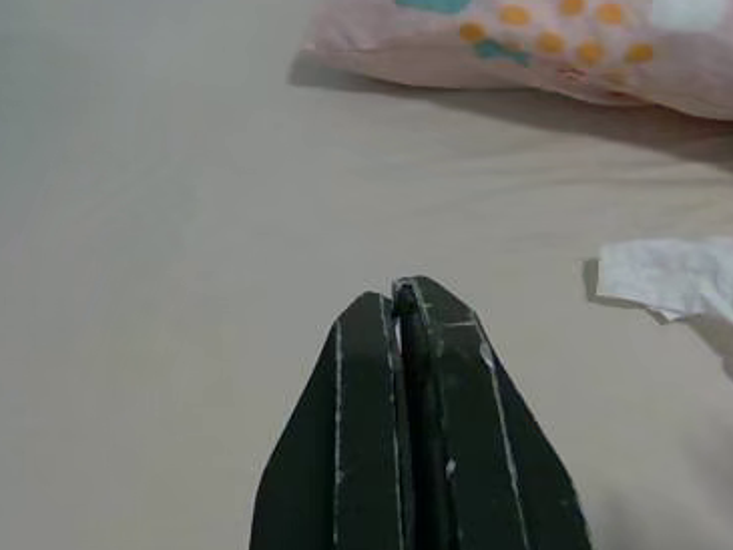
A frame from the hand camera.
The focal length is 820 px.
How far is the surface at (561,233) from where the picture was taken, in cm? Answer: It's 50 centimetres away.
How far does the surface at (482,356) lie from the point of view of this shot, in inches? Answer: 3 inches.
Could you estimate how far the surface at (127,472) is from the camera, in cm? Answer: The surface at (127,472) sits about 42 centimetres away.
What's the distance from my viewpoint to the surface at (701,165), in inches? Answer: Depth: 21 inches.
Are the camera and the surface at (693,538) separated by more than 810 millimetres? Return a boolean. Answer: False
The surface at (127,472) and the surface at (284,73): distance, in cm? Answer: approx 32 centimetres
